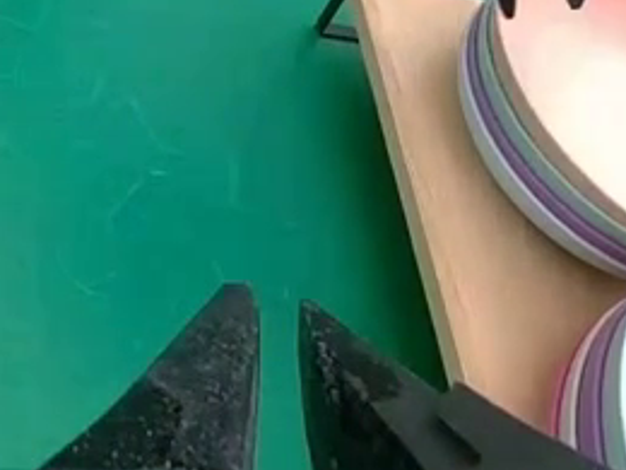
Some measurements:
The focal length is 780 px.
What's the range from the camera to point [15, 39]?
Answer: about 14.7 in
What's the range from the camera to point [444, 300]?
Answer: about 14.1 in
What's the range from the camera to point [624, 338]?
Answer: about 12.0 in
